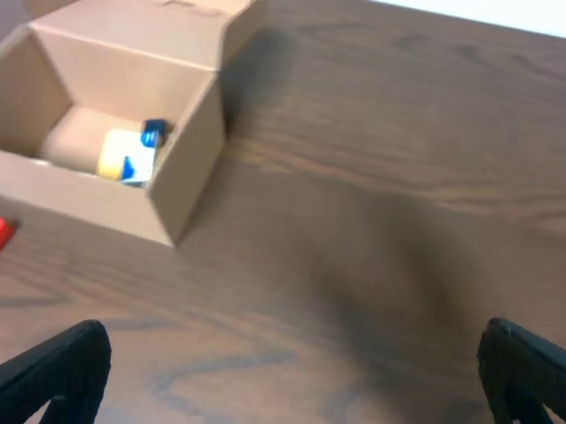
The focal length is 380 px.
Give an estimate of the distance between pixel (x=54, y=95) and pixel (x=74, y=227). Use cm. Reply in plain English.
It's about 15.5 centimetres.
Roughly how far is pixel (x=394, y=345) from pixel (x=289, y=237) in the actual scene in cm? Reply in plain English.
They're about 13.4 centimetres apart.
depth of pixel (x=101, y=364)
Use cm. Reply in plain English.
I'd estimate 9.4 centimetres.
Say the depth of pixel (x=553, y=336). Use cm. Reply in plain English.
The camera is 33.2 centimetres from pixel (x=553, y=336).
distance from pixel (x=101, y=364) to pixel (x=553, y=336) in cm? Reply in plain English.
Roughly 37.8 centimetres.
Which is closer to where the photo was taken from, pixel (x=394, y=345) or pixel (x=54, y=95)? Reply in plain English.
The closer one is pixel (x=394, y=345).
